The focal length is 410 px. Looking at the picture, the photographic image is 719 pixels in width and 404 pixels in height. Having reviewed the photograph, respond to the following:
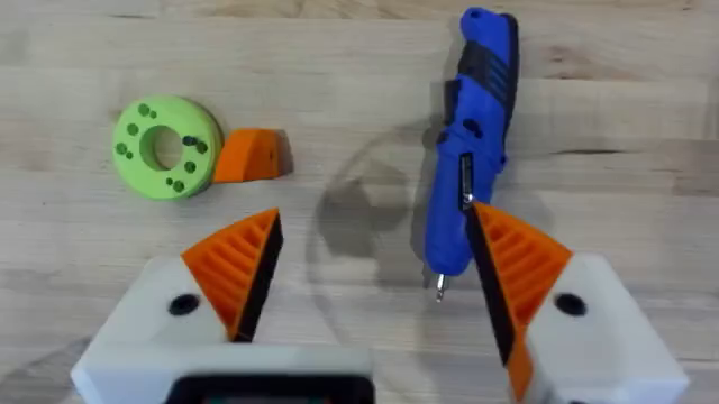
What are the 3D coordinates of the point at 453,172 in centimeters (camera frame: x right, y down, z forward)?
(6.6, -1.8, 30.7)

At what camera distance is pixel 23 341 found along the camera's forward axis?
386mm

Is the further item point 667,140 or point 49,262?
point 49,262

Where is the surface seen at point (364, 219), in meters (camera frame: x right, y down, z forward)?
(0.000, 0.020, 0.356)

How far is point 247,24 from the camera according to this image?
0.348m

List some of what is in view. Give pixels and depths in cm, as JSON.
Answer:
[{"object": "small dark peg", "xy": [192, 143], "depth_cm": 33.1}]

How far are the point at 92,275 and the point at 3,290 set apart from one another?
89 millimetres

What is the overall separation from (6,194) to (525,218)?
464 mm

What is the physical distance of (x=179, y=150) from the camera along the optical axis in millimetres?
360

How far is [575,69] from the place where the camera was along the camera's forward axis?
33.4 cm

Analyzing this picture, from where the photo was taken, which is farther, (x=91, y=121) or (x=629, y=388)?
(x=91, y=121)

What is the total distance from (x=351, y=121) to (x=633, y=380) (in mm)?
288

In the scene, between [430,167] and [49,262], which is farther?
[49,262]

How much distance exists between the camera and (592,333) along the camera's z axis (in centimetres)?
10.2

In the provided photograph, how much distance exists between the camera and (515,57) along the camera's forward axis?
30.7cm

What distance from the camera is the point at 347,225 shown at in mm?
357

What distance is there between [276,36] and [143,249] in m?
0.224

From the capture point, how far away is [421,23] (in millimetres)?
339
